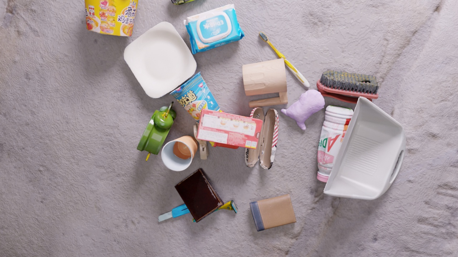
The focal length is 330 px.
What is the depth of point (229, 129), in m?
0.795
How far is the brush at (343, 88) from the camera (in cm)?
82.1
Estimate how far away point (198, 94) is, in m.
0.802
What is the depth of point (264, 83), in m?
0.794
